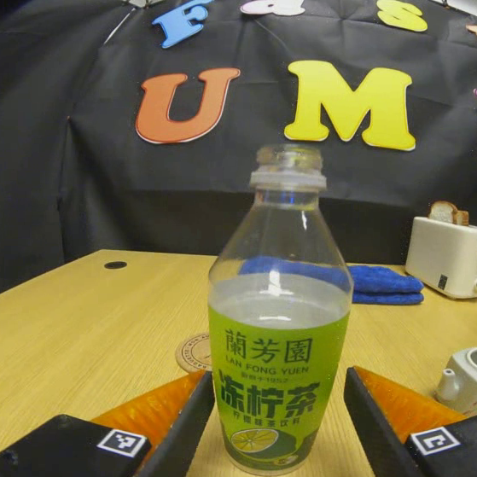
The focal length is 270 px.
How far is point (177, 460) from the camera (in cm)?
7.4
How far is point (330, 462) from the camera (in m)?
0.133
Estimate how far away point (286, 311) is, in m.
0.095
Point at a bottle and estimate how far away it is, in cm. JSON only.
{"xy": [279, 328], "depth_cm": 9.4}
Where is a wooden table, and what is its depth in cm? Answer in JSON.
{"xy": [73, 336], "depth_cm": 24.9}
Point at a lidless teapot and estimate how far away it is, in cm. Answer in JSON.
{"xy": [476, 377], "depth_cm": 13.8}
